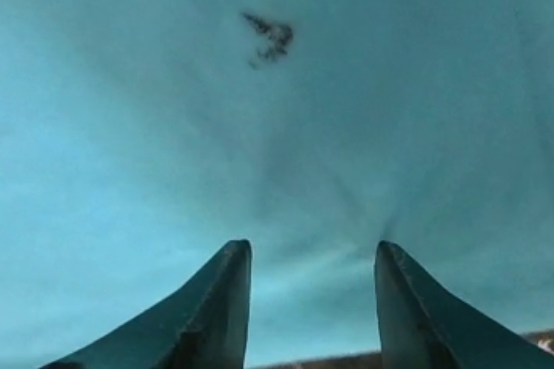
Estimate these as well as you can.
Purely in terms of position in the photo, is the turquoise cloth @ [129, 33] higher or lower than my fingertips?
higher

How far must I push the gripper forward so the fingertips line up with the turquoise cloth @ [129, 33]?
3.2 cm

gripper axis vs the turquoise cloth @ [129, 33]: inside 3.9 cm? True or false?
false

